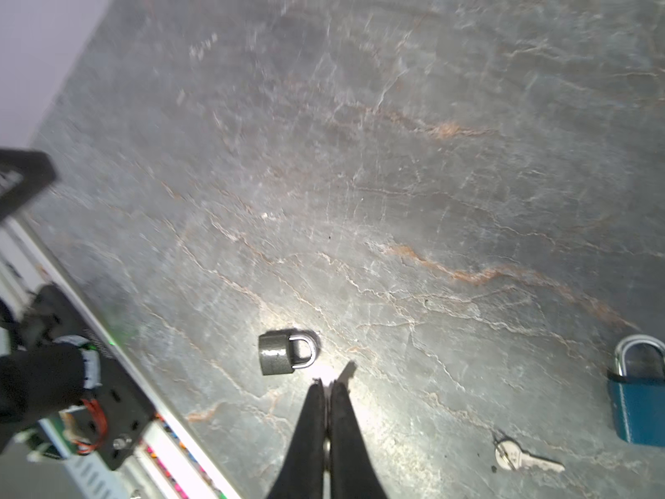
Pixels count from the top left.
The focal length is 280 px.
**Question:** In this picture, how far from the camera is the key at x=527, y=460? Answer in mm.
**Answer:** About 200 mm.

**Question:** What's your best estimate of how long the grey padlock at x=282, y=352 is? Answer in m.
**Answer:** It comes to about 0.053 m.

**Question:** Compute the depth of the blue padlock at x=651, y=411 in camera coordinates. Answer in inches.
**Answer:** About 6.9 in.

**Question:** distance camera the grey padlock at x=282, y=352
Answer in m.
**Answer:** That's 0.238 m.

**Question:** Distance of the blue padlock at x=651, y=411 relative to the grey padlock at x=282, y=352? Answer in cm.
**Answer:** Straight line: 24.9 cm.

